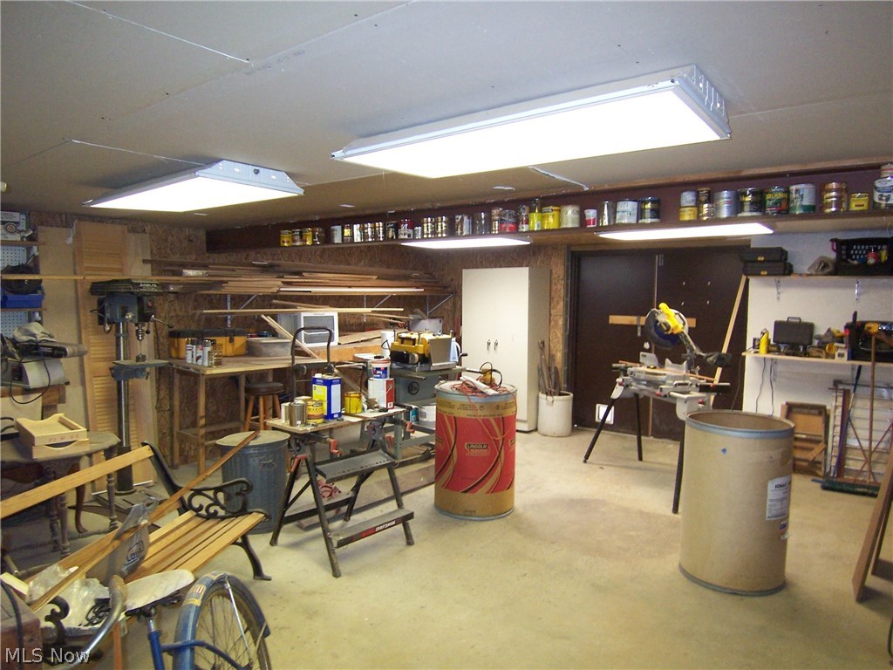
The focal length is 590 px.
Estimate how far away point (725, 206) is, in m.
2.775
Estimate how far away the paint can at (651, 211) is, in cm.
320.0
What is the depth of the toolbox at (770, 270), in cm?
522.8
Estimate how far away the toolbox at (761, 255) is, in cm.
522.1
